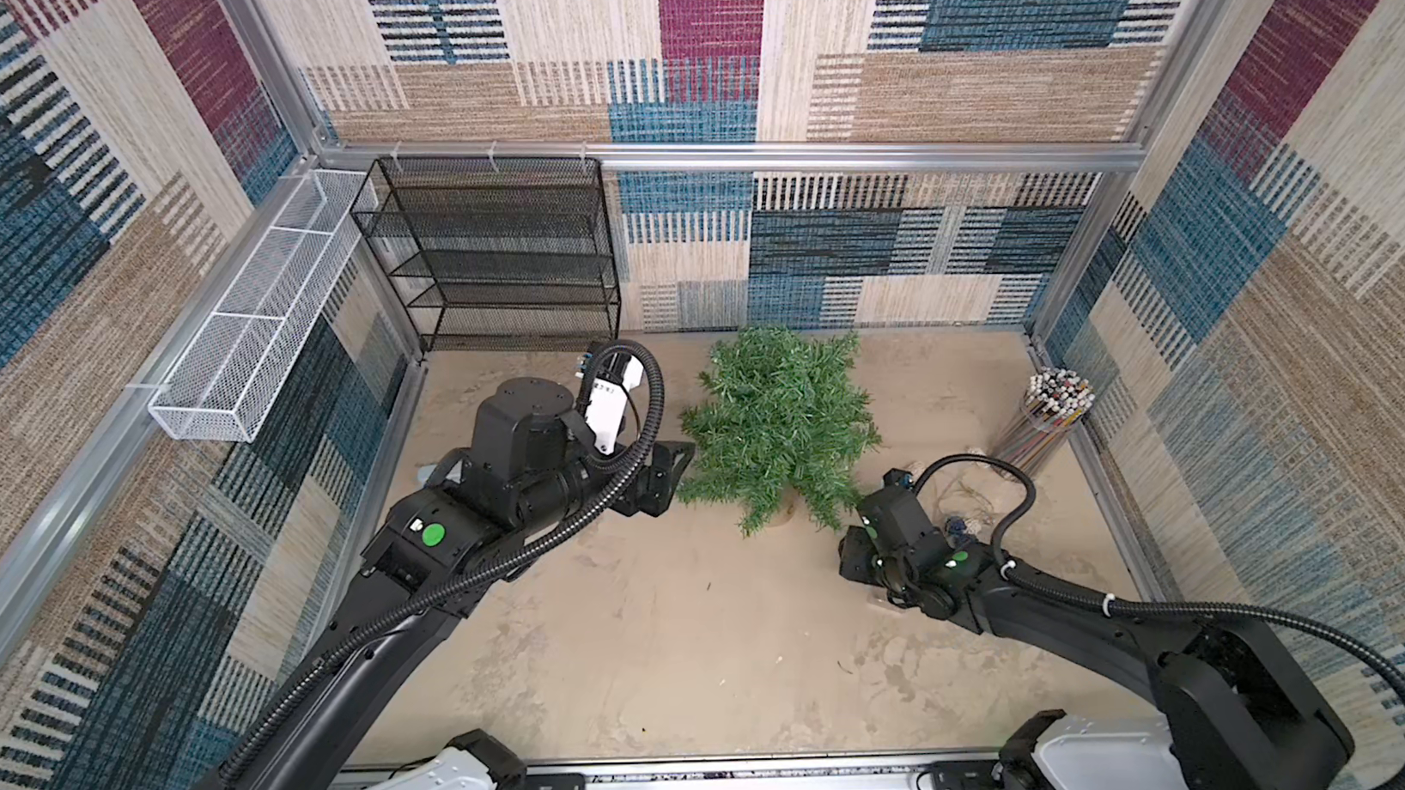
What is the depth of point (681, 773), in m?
0.785
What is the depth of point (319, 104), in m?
0.910
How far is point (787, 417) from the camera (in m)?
0.745
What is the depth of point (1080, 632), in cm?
52.1
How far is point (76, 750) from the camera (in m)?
0.589
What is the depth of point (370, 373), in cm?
112.6
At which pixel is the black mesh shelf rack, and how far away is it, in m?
(461, 242), 1.105 m
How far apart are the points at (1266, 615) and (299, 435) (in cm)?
107.4
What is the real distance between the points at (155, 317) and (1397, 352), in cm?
124.0
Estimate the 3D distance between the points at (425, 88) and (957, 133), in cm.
76.6
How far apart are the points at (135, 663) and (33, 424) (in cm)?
26.2
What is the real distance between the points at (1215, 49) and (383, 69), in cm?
108.8
